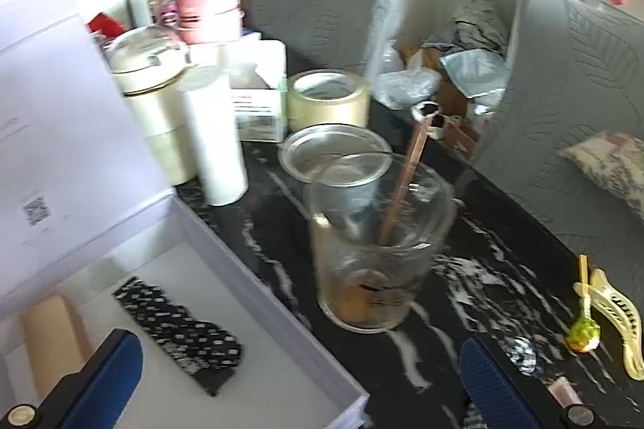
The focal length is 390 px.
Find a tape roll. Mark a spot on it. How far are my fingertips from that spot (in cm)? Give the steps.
Where the fingertips would meet: pixel (296, 321), depth ≈ 13.1 cm
Tape roll: pixel (346, 100), depth ≈ 42.1 cm
Forward = object depth - fingertip depth = 42.1 - 13.1 = 29.0 cm
Right of the fingertips ≈ 5.6 cm
Down from the fingertips ≈ -17.1 cm
Straight-line distance = √(forward² + right² + down²) = √(29.0² + 5.6² + (-17.1)²) = 34.1 cm
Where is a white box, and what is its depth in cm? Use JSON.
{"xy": [24, 66], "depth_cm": 27.6}
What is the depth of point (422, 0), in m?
1.90
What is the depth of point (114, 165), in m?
0.29
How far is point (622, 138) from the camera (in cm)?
32.3
